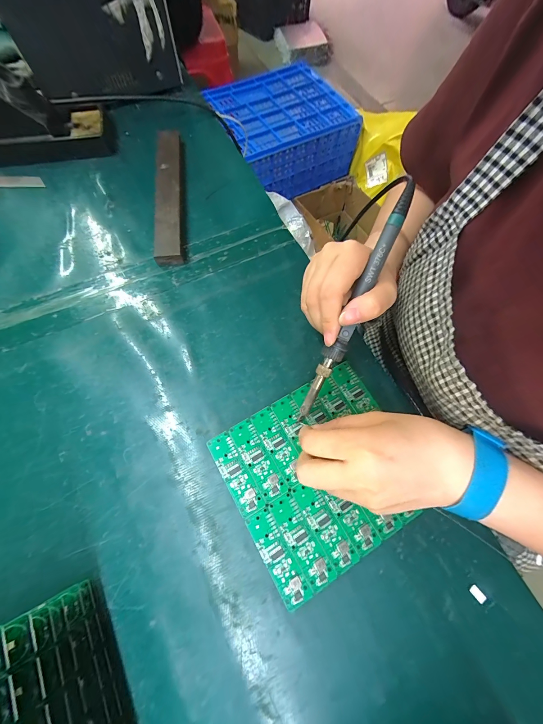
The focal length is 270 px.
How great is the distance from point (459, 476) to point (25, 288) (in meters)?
0.430

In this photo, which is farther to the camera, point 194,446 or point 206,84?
point 206,84

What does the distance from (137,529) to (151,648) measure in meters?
0.078

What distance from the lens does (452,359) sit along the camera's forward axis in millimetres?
175

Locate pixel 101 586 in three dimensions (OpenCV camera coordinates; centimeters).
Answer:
(-13.0, 17.1, 20.7)

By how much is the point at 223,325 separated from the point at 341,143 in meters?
1.044

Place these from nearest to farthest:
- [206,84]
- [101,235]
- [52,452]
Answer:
[52,452]
[101,235]
[206,84]

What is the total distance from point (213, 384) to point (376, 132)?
1186 mm

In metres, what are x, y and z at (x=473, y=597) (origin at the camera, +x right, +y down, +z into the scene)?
(0.156, 0.182, 0.210)

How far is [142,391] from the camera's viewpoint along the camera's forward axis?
261 mm

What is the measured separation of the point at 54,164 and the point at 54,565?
45.5 centimetres

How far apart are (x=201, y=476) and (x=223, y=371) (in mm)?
97

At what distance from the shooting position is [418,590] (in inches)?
8.36

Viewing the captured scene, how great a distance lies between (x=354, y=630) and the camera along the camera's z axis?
0.205 m

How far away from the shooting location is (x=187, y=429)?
0.825ft

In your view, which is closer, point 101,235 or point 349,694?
point 349,694

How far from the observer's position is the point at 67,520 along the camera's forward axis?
22.2 cm

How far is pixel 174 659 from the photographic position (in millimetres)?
194

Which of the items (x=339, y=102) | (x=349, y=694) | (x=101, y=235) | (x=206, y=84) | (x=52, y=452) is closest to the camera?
(x=349, y=694)

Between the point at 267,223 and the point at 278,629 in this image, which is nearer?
the point at 278,629

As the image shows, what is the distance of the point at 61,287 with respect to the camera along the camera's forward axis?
11.64 inches

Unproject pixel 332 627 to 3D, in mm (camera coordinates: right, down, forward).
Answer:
(46, 200, 205)

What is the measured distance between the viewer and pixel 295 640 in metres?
0.200
